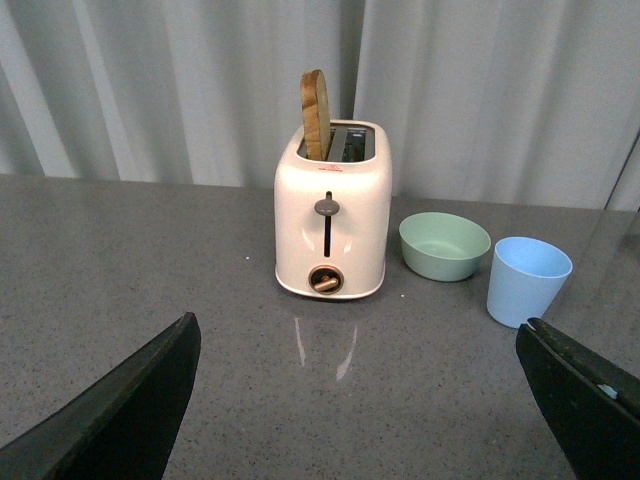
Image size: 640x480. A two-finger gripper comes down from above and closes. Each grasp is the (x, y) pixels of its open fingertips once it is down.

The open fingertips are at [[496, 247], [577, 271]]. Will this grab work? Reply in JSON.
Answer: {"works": false, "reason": "slips"}

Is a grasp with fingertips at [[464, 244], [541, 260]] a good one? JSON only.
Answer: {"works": false, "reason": "slips"}

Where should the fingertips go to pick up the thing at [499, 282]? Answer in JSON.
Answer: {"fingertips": [[483, 264], [570, 291]]}

